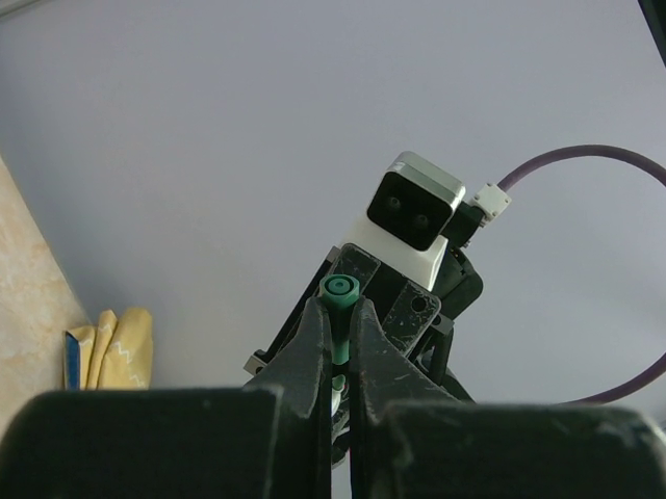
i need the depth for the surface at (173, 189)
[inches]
roughly 26.7 inches
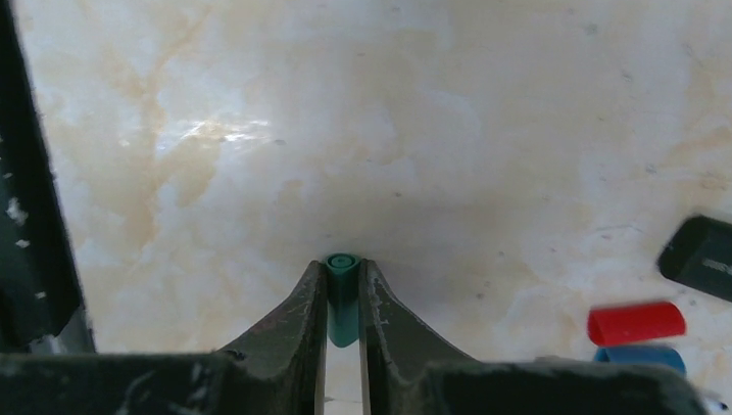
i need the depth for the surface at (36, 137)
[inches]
roughly 5.2 inches
